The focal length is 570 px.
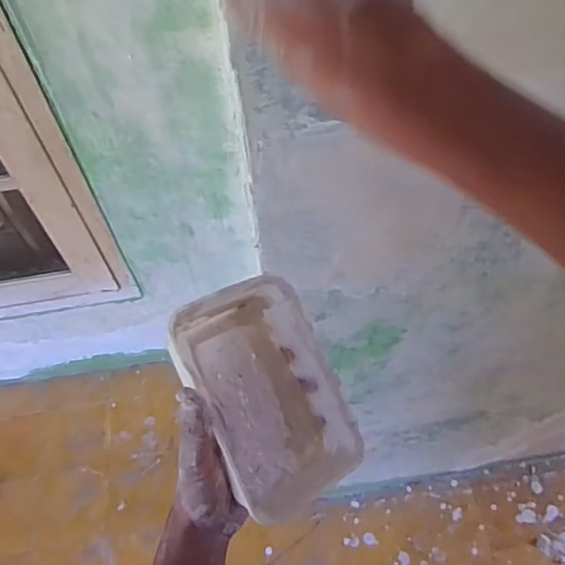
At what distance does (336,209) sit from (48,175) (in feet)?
2.60

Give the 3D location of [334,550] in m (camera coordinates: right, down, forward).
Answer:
(0.140, 0.721, 1.541)

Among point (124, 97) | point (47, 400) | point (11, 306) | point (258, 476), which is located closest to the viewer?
point (258, 476)

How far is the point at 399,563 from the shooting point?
1499 mm

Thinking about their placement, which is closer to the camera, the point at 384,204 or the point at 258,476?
the point at 258,476

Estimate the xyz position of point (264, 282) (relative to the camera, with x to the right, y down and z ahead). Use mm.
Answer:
(-15, 0, 462)

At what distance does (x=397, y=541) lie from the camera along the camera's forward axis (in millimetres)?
1529

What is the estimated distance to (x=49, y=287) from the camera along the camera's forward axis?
4.834 ft

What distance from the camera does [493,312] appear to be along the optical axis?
32.52 inches

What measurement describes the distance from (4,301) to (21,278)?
82mm

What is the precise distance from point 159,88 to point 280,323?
0.70m

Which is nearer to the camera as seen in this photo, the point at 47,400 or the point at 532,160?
the point at 532,160

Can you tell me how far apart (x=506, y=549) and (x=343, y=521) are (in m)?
0.43

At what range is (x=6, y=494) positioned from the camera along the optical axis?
1.61m

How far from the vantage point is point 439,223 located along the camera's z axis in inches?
25.44

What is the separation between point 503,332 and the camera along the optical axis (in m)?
0.89

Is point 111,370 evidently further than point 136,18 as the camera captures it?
Yes

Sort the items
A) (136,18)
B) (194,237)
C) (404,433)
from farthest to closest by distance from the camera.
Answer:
(194,237) → (404,433) → (136,18)

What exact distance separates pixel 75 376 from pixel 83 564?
56.9 centimetres

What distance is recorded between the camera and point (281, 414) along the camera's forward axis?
18.63 inches

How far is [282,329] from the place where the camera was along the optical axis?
48.9 centimetres

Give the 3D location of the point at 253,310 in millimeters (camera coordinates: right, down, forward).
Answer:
(-25, 24, 490)

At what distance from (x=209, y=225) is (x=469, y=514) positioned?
41.23 inches
